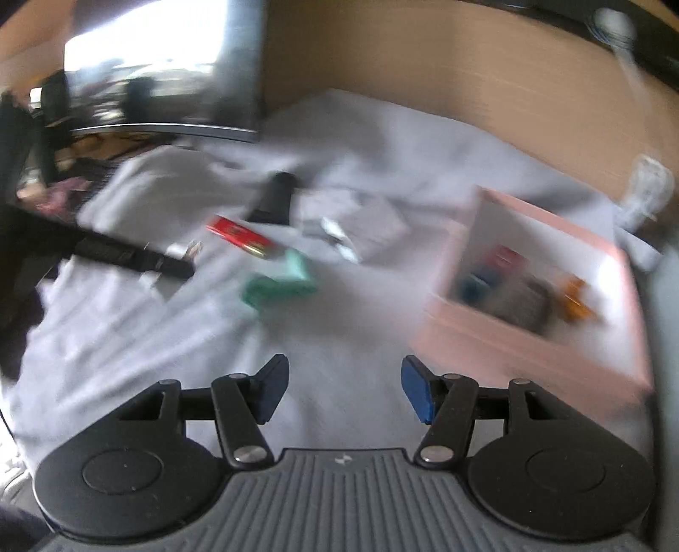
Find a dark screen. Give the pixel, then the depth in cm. x=170, y=72, 36.0 centimetres
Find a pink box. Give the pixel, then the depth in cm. x=552, y=297, 29.3 centimetres
